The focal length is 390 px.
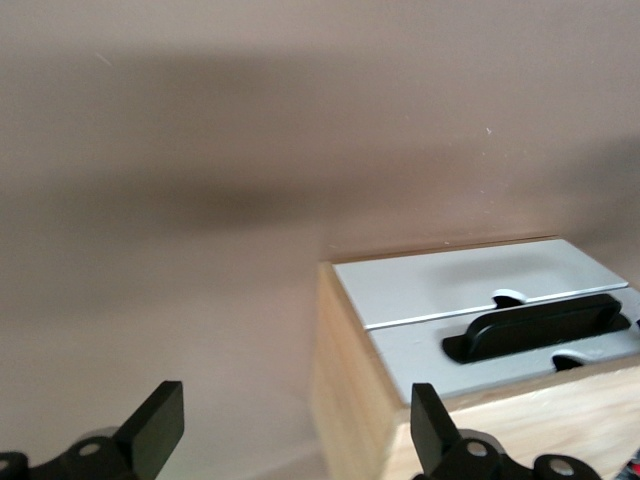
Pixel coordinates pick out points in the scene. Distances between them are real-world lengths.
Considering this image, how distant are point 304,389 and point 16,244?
383 millimetres

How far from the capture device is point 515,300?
0.400 m

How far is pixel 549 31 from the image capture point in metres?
0.377

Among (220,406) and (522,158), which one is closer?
(522,158)

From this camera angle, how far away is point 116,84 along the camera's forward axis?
0.955 feet

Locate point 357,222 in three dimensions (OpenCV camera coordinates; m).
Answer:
(0.038, -0.024, 0.427)

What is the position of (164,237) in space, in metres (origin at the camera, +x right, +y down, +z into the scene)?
(-0.151, -0.007, 0.367)

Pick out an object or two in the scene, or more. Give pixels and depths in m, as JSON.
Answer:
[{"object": "handle", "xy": [535, 328], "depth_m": 0.340}]

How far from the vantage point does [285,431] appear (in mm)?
593

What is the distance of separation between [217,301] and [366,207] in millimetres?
192

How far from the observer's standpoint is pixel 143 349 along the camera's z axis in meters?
0.428

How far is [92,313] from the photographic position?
0.385 metres

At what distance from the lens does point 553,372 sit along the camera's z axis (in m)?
0.319

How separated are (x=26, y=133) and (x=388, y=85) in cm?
29.8

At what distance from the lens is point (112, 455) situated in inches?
4.00

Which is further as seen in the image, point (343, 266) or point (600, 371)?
point (343, 266)

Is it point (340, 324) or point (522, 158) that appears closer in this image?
point (340, 324)

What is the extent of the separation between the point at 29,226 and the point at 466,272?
430mm
